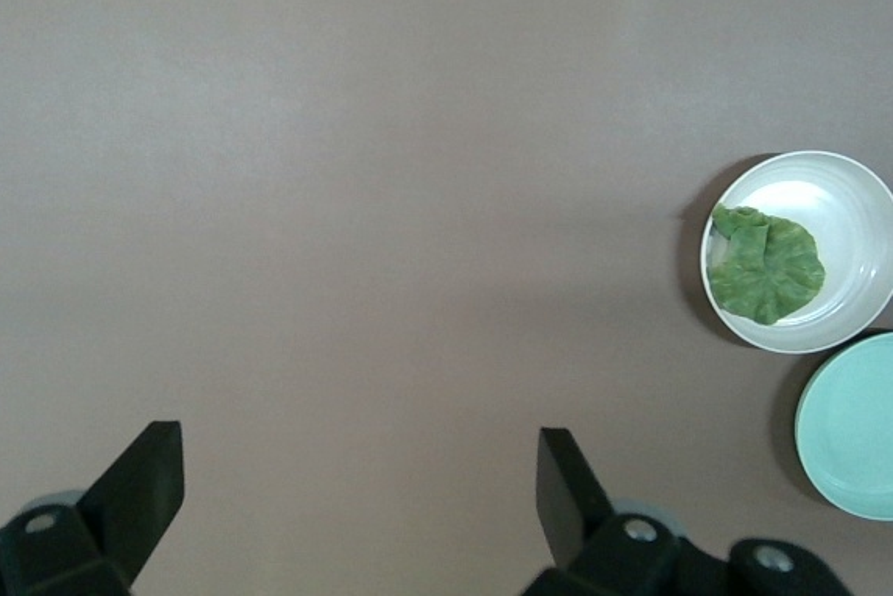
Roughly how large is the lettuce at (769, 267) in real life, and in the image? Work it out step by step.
Actual span ≈ 10.7 cm
Edge pixels: (708, 262), (823, 272)
Apparent span = √((823 − 708)² + (272 − 262)²) = 115 px
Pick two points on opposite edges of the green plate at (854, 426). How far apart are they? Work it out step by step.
Actual span ≈ 17.0 cm
Edge pixels: (843, 348), (843, 509)
Apparent span = 509 − 348 = 161 px
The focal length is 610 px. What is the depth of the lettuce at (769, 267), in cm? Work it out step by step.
Distance from the camera = focal length × actual span / apparent span = 610 × 10.7 / 115 = 56.8 cm
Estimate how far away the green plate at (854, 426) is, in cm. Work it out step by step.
Distance from the camera = focal length × actual span / apparent span = 610 × 17.0 / 161 = 64.4 cm
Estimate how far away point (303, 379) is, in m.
0.617
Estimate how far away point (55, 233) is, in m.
0.597
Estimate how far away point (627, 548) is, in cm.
10.1
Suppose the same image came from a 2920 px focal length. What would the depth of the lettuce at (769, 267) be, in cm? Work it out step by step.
Distance from the camera = focal length × actual span / apparent span = 2920 × 10.7 / 115 = 271.7 cm
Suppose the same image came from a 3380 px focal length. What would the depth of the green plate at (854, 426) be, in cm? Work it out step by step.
Distance from the camera = focal length × actual span / apparent span = 3380 × 17.0 / 161 = 356.9 cm
